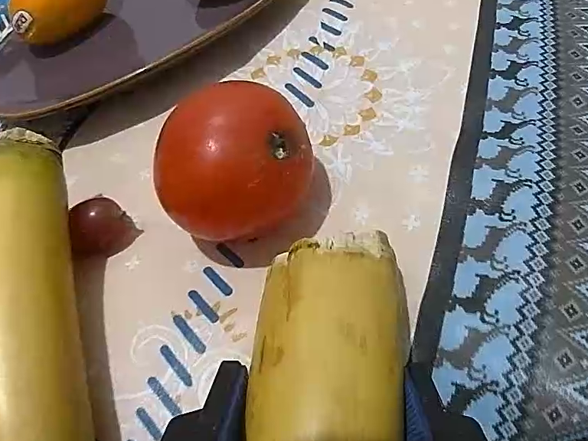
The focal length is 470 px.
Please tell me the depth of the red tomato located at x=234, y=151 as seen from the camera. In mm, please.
120
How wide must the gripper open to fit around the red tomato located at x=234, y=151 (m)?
0.046
